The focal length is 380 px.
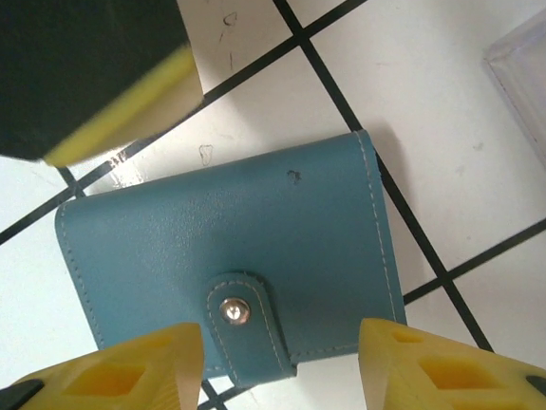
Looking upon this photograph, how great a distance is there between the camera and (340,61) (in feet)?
0.42

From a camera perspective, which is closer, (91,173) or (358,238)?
(358,238)

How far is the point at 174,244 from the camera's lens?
119mm

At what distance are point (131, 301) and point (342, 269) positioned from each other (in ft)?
0.23

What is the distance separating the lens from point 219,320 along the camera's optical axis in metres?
0.12

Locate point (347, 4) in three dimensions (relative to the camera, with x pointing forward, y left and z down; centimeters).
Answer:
(12.5, -2.5, -6.8)

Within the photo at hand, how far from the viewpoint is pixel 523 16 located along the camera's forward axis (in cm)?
12.2

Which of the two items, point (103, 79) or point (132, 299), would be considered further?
point (132, 299)

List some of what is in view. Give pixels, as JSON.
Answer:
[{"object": "clear tray", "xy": [537, 84]}]

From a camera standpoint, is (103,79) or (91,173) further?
(91,173)

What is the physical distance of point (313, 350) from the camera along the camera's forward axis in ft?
0.40

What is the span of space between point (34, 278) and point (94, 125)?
0.370ft

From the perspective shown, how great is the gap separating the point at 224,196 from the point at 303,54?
0.06 meters

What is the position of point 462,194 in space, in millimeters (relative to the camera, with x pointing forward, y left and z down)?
(131, -66, -4)

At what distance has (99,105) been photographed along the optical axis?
0.207ft

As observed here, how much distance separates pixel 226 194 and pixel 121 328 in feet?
0.20

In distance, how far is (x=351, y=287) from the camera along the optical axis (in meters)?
0.12

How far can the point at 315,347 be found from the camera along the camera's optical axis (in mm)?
123
